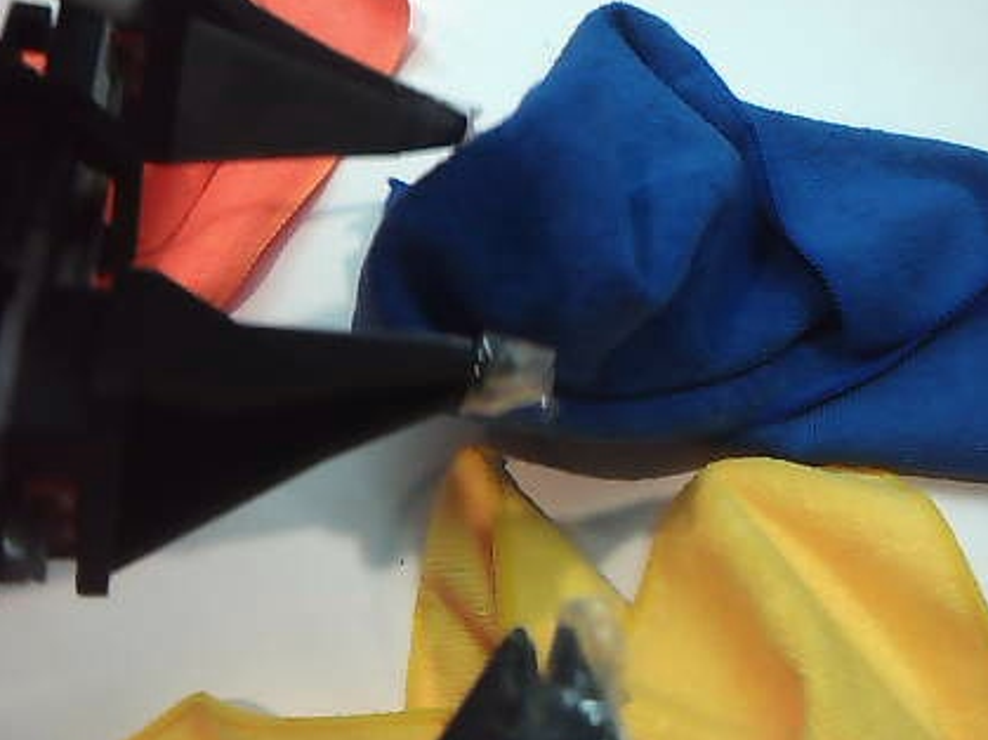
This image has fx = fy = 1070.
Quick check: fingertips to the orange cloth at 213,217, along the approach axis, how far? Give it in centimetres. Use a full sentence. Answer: The axial distance from the jaws to the orange cloth at 213,217 is 27.8 centimetres.
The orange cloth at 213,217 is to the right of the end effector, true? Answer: no
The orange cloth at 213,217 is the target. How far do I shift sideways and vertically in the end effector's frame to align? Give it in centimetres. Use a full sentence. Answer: Aligning the claw with the orange cloth at 213,217 in the tool frame takes 15.8 centimetres to the left and 12.2 centimetres down.
